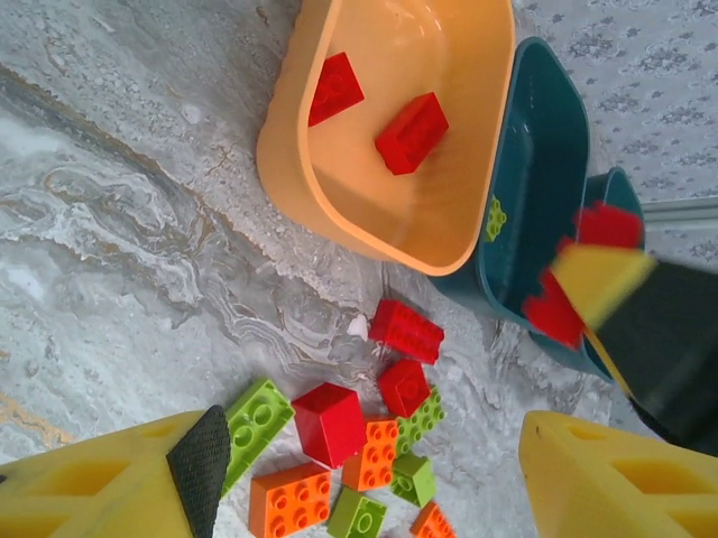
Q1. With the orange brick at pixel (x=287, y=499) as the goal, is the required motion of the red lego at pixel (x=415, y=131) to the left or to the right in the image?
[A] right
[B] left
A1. B

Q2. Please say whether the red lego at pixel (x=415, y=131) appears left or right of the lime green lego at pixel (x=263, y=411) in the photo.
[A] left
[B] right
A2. B

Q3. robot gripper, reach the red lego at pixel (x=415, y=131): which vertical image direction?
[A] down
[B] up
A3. B

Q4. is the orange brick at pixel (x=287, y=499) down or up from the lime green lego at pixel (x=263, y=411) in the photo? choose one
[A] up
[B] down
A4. B

